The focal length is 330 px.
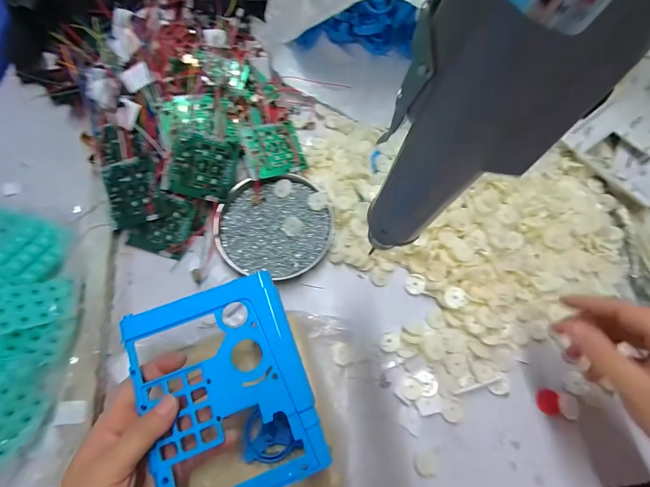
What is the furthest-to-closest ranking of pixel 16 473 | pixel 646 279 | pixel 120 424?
1. pixel 646 279
2. pixel 16 473
3. pixel 120 424

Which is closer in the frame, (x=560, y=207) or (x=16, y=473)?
(x=16, y=473)

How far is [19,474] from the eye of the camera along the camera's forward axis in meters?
0.300

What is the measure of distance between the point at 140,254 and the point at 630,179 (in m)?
0.611

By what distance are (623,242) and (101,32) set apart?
0.652 metres

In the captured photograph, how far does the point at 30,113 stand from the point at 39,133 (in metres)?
0.034

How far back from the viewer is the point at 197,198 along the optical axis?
0.392 metres

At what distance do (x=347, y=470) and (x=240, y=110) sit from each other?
41.1 centimetres

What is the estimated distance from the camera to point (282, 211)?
1.343 ft

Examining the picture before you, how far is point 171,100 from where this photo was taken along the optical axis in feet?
1.195

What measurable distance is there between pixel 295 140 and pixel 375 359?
28.5 cm

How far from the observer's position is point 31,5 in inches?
18.89

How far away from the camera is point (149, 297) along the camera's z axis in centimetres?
37.6

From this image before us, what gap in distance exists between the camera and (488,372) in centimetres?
34.3

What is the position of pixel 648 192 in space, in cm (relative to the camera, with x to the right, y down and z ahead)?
(38.8, -6.2, 39.4)

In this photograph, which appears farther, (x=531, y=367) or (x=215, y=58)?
(x=215, y=58)

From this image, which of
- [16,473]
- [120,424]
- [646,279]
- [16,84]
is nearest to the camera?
[120,424]

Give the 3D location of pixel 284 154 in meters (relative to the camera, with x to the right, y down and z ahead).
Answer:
(-0.052, -0.113, 0.417)

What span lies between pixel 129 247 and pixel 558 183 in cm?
54.5

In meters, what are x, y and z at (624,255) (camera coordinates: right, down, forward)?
(0.361, 0.014, 0.395)

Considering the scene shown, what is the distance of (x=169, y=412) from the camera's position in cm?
24.6

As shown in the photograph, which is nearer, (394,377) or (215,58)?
(394,377)

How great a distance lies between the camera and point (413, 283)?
382 mm
